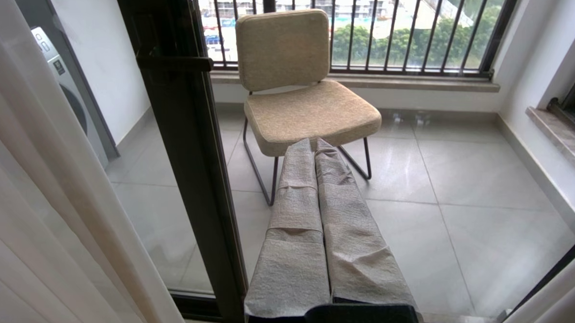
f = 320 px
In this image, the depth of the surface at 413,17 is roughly 6.5 ft.
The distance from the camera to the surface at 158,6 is 1.5 ft.
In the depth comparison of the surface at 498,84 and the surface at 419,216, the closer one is the surface at 419,216.
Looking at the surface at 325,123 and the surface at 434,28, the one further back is the surface at 434,28.
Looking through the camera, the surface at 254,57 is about 5.5 ft away.
